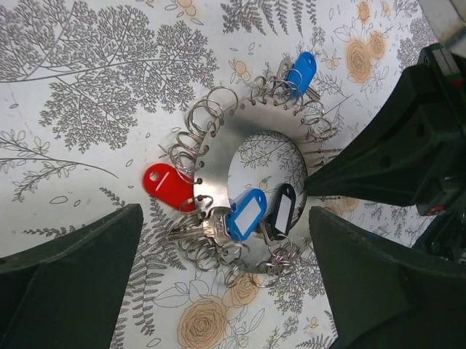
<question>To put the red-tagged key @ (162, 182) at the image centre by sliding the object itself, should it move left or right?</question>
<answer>right</answer>
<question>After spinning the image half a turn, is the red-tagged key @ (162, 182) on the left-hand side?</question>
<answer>no</answer>
